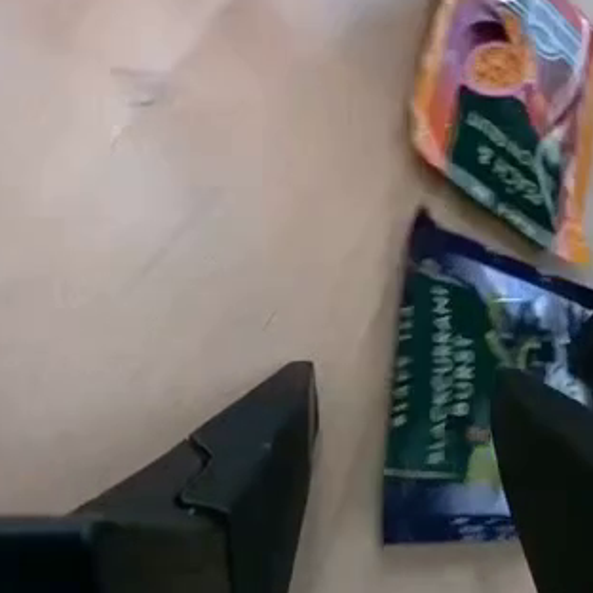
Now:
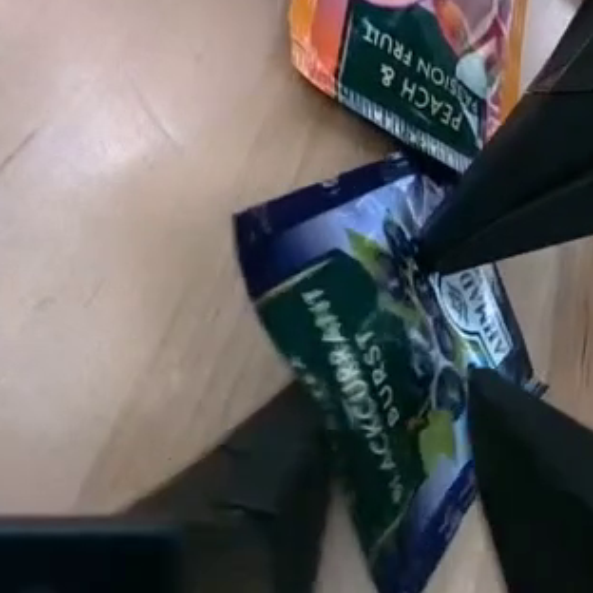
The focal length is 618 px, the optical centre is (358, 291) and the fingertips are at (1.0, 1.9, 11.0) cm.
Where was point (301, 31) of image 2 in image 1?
[420, 114]
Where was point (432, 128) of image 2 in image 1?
[517, 201]
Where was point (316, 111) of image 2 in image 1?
[427, 180]
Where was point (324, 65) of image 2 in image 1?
[436, 144]
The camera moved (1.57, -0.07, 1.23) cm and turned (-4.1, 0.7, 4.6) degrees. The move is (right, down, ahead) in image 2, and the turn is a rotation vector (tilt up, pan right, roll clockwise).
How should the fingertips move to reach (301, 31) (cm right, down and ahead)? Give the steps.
In image 1: (420, 114)
Lens distortion: small
Corrected for the turn = (420, 114) rotated by (4.1, -0.7, -4.6) degrees = (397, 61)
Disparity in x = 397 − 301 = 96 px
Pixels from centre = 397 − 358 = 39 px
Depth = (focal length × move right − pixels from centre × move ahead) / disparity = (618 × 1.57 − 39 × 1.23) / 96 = (970.26 − 47.97) / 96 = 922.29 / 96 = 9.6 cm
Right of the camera = (x − centre x) × depth / focal length = (301 − 358) × 9.6 / 618 = -0.9 cm
Down from the camera = (y − centre y) × depth / focal length = (31 − 291) × 9.6 / 618 = -4.0 cm
Offset = (right, down, depth) − fingertips = (-0.9, -4.0, 9.6) − (1.0, 1.9, 11.0) = (-1.9, -5.9, -1.4) cm
Would the fingertips close on that exact spot? no
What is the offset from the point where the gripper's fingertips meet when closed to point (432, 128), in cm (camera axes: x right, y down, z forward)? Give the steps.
In image 1: (517, 201)
Lens distortion: small
Corrected for the turn = (517, 201) rotated by (4.1, -0.7, -4.6) degrees = (502, 143)
Disparity in x = 502 − 432 = 70 px
Pixels from centre = 502 − 358 = 144 px
Depth = (focal length × move right − pixels from centre × move ahead) / disparity = (618 × 1.57 − 144 × 1.23) / 70 = (970.26 − 177.12) / 70 = 793.14 / 70 = 11.3 cm
Right of the camera = (x − centre x) × depth / focal length = (432 − 358) × 11.3 / 618 = 1.4 cm
Down from the camera = (y − centre y) × depth / focal length = (128 − 291) × 11.3 / 618 = -3.0 cm
Offset = (right, down, depth) − fingertips = (1.4, -3.0, 11.3) − (1.0, 1.9, 11.0) = (0.4, -4.9, 0.3) cm
Would the fingertips close on that exact spot? no
